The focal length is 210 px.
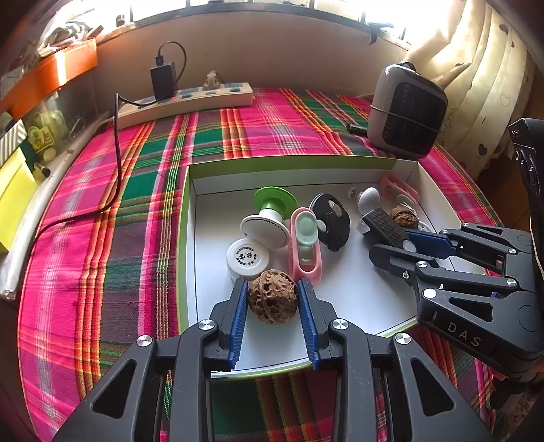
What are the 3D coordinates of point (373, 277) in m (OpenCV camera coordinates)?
(0.076, 0.034, 0.142)

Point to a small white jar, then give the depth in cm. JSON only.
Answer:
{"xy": [247, 260], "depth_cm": 12.2}

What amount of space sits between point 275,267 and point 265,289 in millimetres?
35

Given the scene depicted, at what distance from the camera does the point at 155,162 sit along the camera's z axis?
202mm

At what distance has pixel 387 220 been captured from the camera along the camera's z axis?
0.477 ft

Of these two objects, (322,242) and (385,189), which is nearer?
(322,242)

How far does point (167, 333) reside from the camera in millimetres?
110

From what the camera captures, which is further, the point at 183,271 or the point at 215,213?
the point at 215,213

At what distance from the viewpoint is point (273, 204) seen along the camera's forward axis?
0.141 metres

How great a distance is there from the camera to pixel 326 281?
5.44 inches

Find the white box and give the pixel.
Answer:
[190, 217]

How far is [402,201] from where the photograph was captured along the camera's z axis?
0.176m

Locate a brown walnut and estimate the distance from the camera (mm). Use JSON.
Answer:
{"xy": [272, 301], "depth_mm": 101}

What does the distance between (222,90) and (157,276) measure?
31.0cm

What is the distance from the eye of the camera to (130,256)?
0.137 m

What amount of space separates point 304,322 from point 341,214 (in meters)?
0.088

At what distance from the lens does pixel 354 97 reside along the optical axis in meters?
0.426

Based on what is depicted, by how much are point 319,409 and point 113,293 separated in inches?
6.33

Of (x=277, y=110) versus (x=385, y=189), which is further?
(x=277, y=110)

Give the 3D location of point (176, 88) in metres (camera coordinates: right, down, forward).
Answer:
(-0.171, -0.257, 0.284)

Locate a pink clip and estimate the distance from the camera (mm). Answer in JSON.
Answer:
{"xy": [304, 250], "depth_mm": 125}
